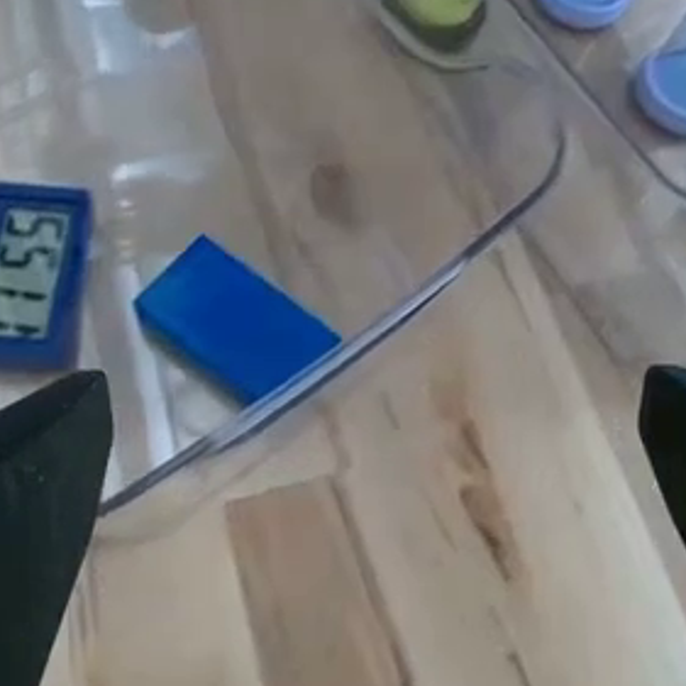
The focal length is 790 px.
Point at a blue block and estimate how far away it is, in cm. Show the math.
Pixel: (223, 318)
Opposite edges: (164, 273), (297, 373)
Apparent size = √((297 − 164)² + (373 − 273)²) = 166 px
True size ≈ 5.5 cm
Distance from the camera = focal length × true size / apparent size = 790 × 5.5 / 166 = 26.2 cm
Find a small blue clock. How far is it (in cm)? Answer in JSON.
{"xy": [18, 318], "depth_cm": 25.0}
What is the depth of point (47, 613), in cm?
8.7
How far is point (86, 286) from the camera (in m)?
0.275
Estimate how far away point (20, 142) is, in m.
0.300
